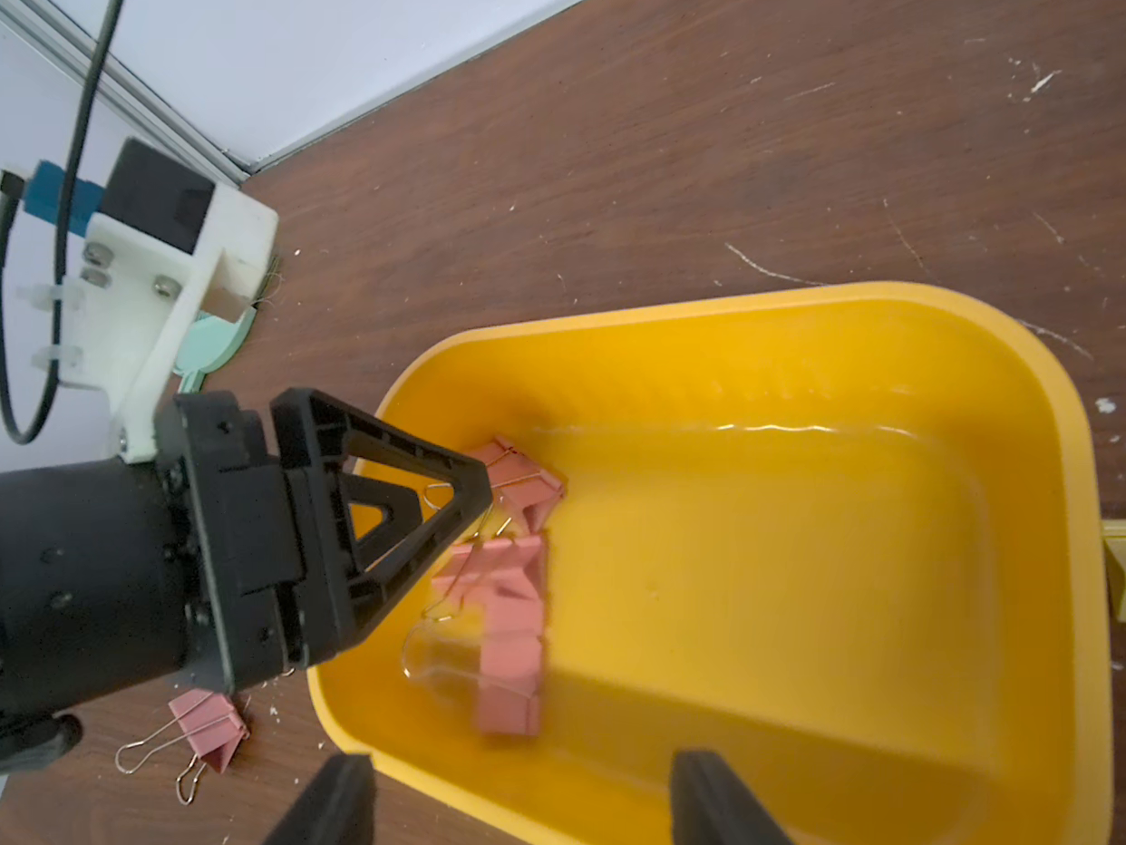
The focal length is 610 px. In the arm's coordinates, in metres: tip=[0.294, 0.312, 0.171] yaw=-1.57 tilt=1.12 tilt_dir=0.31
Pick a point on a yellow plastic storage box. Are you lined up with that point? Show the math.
Yellow plastic storage box: at (827, 606)
Spot straight below the gripper: (738, 827)
Error right in the picture ≈ 0.044 m
Error up in the picture ≈ 0.062 m
Picture right, in the arm's axes = (cos(yaw), sin(yaw)) = (cos(-1.57), sin(-1.57)) = (0.001, -1.000)
Picture up, in the arm's axes = (-sin(yaw), cos(yaw)) = (1.000, 0.001)
Move = error right * picture right + error up * picture up = 0.044 * (0.001, -1.000) + 0.062 * (1.000, 0.001) = (0.062, -0.044) m
Target = tip + move = (0.294, 0.312) + (0.062, -0.044) = (0.356, 0.268) m
Length of the move = sqrt(0.062^2 + (-0.044)^2) = 0.076 m
Lined up (within 0.02 m)? 0.076 >= 0.02, so no
